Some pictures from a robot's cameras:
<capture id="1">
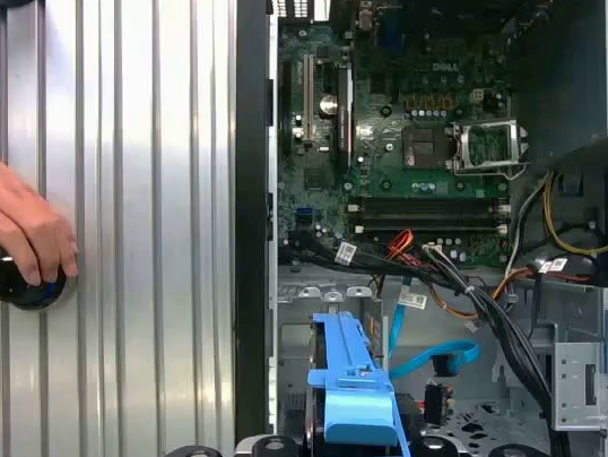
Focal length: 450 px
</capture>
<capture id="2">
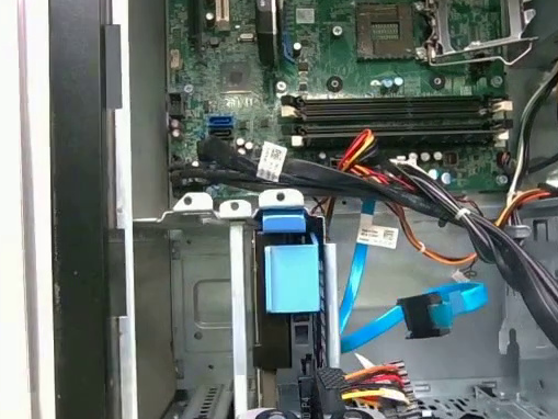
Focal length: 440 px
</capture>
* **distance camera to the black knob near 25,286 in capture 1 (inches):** 16.4
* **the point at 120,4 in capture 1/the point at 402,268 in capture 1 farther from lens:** point at 120,4 in capture 1
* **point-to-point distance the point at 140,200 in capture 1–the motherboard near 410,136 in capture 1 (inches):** 11.2
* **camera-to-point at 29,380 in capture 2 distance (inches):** 12.7
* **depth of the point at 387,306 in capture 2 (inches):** 12.8
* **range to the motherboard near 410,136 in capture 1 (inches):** 17.8
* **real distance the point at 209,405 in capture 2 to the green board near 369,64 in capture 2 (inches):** 10.3
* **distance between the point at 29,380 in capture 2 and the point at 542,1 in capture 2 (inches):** 17.7
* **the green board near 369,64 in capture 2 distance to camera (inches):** 12.5
